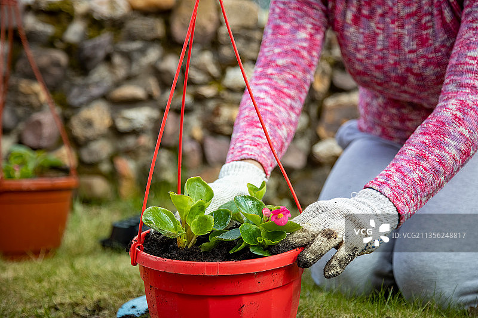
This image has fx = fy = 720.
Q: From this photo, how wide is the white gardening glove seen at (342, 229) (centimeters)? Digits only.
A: 10.0
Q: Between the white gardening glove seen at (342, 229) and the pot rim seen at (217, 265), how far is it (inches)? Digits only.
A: 8.8
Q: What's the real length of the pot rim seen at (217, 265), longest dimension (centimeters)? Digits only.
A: 22.6
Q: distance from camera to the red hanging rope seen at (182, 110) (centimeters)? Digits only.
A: 114.9
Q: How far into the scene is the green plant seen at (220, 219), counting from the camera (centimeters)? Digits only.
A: 113.3
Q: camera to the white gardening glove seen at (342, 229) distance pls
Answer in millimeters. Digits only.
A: 1131
